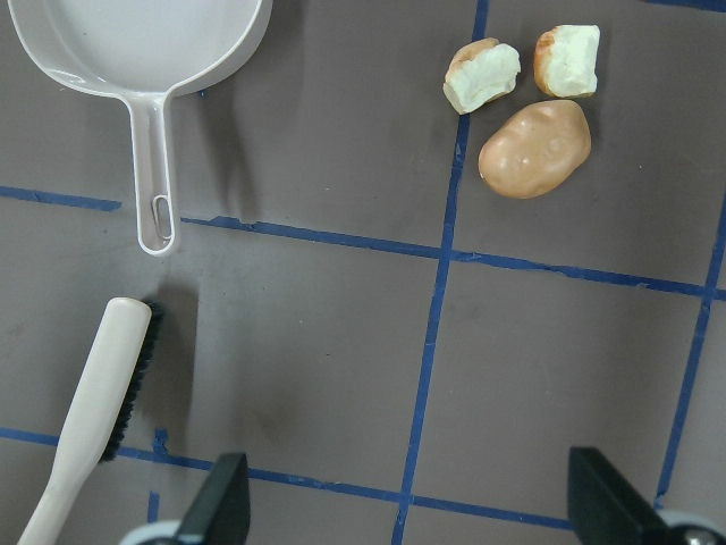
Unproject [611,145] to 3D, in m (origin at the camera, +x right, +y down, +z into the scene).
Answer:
(0.213, -0.109, 0.455)

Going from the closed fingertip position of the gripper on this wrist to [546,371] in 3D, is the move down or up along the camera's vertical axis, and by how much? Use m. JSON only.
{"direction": "down", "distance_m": 0.034}

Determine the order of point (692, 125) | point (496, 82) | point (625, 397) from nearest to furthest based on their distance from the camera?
point (496, 82) → point (692, 125) → point (625, 397)

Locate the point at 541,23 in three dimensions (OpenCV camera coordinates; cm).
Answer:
(14.9, -21.1, 44.5)

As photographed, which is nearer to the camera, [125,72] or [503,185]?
[503,185]

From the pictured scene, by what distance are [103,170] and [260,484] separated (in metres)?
0.333

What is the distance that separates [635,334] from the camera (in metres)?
0.476

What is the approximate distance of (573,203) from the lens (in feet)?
1.522

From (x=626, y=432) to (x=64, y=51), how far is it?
61.7 cm

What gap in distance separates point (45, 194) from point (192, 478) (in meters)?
0.305

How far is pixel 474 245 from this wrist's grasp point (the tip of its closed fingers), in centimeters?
33.5

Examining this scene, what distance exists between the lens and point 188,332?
50.2cm

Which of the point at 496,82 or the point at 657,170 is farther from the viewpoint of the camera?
the point at 657,170

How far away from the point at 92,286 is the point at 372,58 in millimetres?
335

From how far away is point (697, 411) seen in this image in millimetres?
481

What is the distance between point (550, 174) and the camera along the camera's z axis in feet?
1.349

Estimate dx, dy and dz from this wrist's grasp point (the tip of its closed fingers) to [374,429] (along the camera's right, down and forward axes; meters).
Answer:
(-0.003, 0.092, 0.342)

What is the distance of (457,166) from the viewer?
1.527 feet

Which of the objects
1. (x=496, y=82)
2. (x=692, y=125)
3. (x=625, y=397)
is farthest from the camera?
(x=625, y=397)

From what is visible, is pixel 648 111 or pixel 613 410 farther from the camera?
pixel 613 410

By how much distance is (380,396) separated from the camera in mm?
498

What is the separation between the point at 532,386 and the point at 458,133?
9.44 inches

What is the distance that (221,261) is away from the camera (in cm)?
49.0

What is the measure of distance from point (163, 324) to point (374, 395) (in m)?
0.212

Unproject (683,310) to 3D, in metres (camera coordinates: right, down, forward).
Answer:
(0.284, 0.034, 0.470)

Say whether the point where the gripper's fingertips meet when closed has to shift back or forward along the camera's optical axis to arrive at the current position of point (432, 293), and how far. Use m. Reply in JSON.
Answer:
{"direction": "forward", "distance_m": 0.322}

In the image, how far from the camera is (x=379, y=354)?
0.492 m
